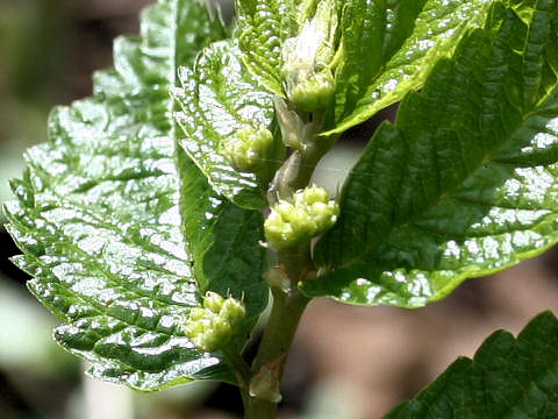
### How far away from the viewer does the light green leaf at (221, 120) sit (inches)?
6.8 inches

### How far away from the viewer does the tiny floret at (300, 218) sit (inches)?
6.2 inches

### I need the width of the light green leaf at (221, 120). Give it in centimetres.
1.1 centimetres

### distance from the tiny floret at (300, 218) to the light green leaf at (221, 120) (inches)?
0.9 inches

